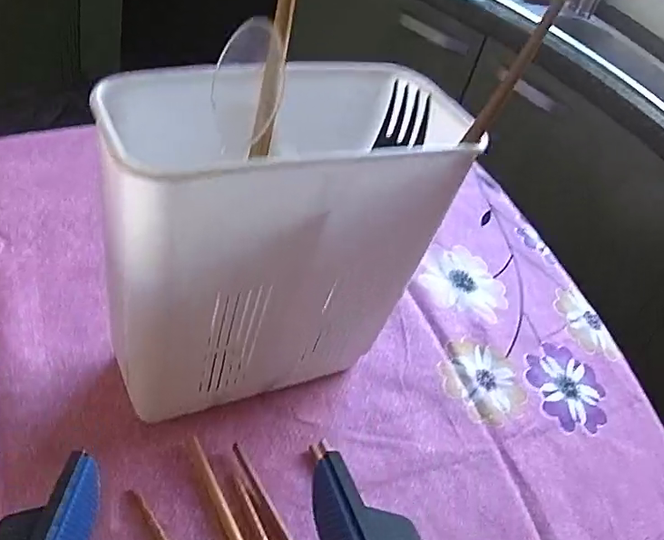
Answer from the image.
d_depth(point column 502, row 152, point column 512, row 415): 478 mm
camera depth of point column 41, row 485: 216 mm
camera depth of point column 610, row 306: 757 mm
